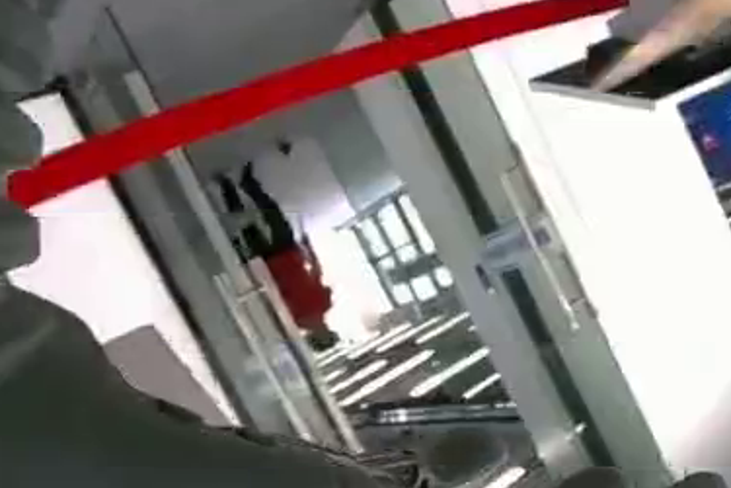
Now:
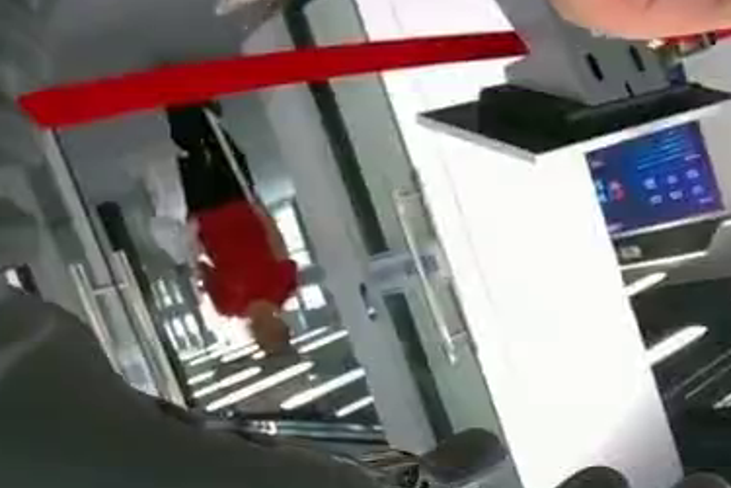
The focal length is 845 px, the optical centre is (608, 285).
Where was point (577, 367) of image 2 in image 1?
[697, 322]
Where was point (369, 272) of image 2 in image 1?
[483, 252]
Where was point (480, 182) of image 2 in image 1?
[581, 148]
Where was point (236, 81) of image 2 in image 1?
[363, 69]
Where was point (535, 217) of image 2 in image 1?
[641, 175]
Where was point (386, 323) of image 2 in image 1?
[506, 300]
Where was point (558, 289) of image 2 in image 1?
[669, 247]
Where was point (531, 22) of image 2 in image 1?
out of view
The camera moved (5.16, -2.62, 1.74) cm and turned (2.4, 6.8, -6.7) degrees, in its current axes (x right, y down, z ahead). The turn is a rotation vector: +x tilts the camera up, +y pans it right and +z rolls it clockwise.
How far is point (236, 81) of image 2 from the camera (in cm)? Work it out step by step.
Match in image 1: (363, 69)
Lens distortion: small
Corrected for the turn = (363, 69) rotated by (-2.4, -6.8, 6.7) degrees = (280, 65)
Parallax in x = 280 - 236 = 44 px
Pixels from centre = 280 - 608 = -328 px
Depth = (focal length · move right - pixels from centre · move ahead) / parallax = (845 · 5.16 - (-328) · 1.74) / 44 = (4360.2 - (-570.72)) / 44 = 4930.92 / 44 = 112.1 cm
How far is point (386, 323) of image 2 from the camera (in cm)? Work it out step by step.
Match in image 1: (506, 300)
Lens distortion: small
Corrected for the turn = (506, 300) rotated by (-2.4, -6.8, 6.7) degrees = (399, 318)
Parallax in x = 399 - 386 = 13 px
Pixels from centre = 399 - 608 = -209 px
Depth = (focal length · move right - pixels from centre · move ahead) / parallax = (845 · 5.16 - (-209) · 1.74) / 13 = (4360.2 - (-363.66)) / 13 = 4723.86 / 13 = 363.4 cm
